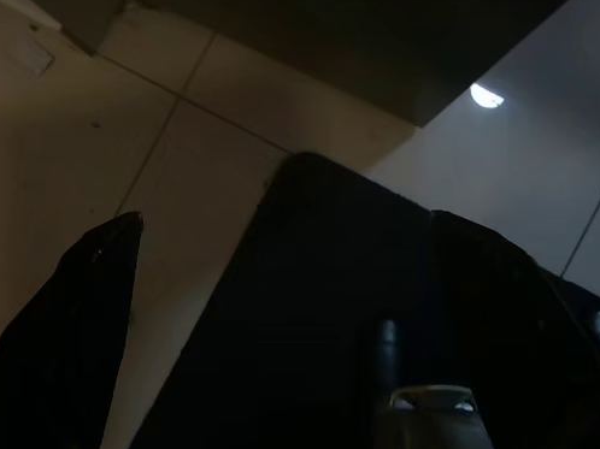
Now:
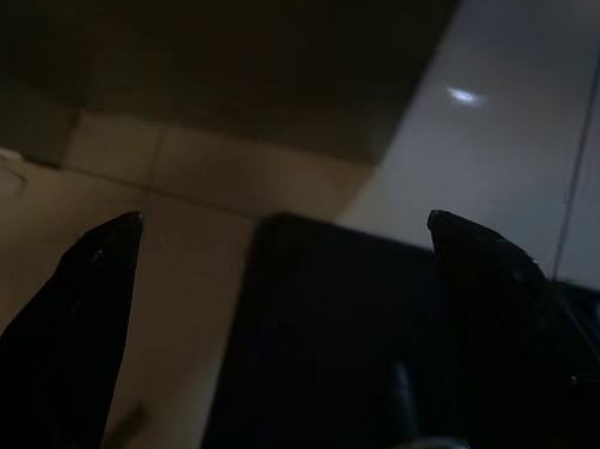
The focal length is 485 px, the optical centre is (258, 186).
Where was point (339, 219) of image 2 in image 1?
[367, 171]
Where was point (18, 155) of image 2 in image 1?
[59, 26]
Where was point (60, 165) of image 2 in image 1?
[95, 51]
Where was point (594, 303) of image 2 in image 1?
[594, 311]
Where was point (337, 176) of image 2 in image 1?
[377, 129]
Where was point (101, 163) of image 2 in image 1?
[138, 59]
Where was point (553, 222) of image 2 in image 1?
[576, 223]
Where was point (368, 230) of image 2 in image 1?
[394, 189]
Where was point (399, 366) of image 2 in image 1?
[391, 326]
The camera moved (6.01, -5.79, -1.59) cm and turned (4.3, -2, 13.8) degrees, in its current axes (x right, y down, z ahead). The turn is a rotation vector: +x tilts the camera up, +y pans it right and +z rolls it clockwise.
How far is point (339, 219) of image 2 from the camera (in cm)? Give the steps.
Match in image 1: (367, 171)
Lens distortion: small
With the camera's turn undone = (367, 171) rotated by (-4.3, 2, -13.8) degrees = (382, 179)
Shift in x = 382 - 339 = 43 px
Pixels from centre = 382 - 258 = 124 px
Depth = (focal length × move right - pixels from centre × move ahead) / shift = (485 × 6.01 - 124 × (-1.59)) / 43 = (2914.85 - (-197.16)) / 43 = 3112.01 / 43 = 72.4 cm
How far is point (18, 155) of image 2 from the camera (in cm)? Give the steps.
Match in image 1: (59, 26)
Lens distortion: small
With the camera's turn undone = (59, 26) rotated by (-4.3, 2, -13.8) degrees = (55, 115)
Shift in y = 115 - 155 = -40 px
Pixels from centre = 115 - 186 = -71 px
Depth = (focal length × move down - pixels from centre × move ahead) / shift = (485 × (-5.79) - (-71) × (-1.59)) / (-40) = (-2808.15 - 112.89) / (-40) = -2921.04 / (-40) = 73.0 cm
